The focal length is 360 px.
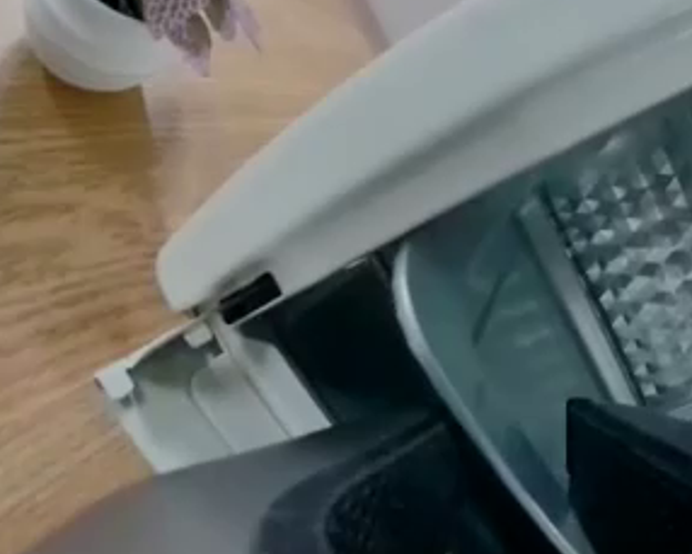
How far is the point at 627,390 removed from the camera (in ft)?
0.872

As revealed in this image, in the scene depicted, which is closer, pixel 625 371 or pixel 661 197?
pixel 661 197

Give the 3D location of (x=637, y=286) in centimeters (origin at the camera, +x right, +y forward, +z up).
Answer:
(23.8, 24.0, -1.5)

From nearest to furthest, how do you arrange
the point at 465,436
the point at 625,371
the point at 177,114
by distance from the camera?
1. the point at 465,436
2. the point at 177,114
3. the point at 625,371

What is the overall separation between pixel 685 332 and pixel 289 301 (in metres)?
0.331

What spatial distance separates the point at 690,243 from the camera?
20.2cm

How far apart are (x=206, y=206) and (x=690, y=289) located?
33.8cm

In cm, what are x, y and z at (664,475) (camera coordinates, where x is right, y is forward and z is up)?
(5.1, 4.5, -3.9)

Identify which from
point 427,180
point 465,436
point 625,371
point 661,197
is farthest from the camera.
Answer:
point 625,371

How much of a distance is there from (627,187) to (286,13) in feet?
0.971

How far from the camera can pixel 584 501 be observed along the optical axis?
7.8 cm

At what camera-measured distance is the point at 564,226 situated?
258 millimetres

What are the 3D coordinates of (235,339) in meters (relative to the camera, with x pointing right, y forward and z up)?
(-0.031, 0.108, -0.017)

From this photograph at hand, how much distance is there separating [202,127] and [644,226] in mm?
305

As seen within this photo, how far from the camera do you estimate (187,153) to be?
6.13 inches

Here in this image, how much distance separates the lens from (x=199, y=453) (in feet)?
0.303

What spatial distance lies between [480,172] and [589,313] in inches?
11.05

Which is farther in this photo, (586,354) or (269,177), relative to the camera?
(586,354)

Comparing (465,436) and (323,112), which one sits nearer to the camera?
(323,112)

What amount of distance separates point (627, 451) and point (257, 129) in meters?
0.201

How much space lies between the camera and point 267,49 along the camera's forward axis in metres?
0.215

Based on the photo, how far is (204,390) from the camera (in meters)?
0.099

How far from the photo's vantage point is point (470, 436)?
0.085 m
